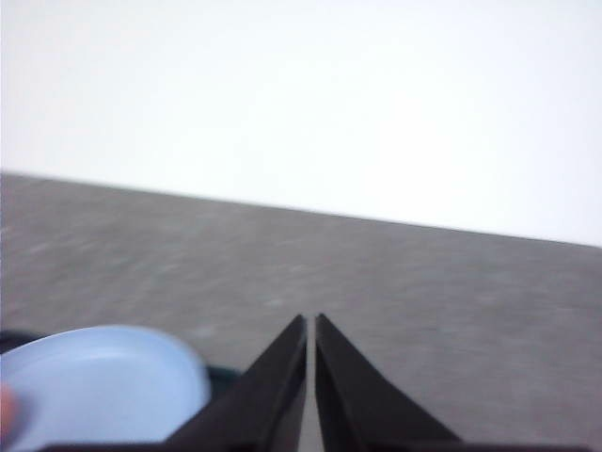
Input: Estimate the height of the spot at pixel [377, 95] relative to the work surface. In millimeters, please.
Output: Approximately 210 mm.
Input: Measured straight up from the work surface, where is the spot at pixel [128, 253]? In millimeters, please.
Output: Approximately 0 mm.
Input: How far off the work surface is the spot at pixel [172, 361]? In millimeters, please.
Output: Approximately 23 mm.
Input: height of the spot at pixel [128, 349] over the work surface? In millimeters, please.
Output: Approximately 18 mm.
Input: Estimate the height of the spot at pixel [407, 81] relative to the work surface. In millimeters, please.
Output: Approximately 235 mm.
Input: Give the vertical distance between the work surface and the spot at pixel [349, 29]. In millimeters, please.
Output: Approximately 296 mm.
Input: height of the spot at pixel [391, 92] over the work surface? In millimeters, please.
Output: Approximately 216 mm.
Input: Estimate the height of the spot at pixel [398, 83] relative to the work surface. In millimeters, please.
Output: Approximately 230 mm.
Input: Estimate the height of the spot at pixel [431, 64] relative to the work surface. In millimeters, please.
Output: Approximately 262 mm.
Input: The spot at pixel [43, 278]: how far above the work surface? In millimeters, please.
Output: Approximately 0 mm.
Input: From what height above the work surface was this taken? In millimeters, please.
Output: Approximately 318 mm.
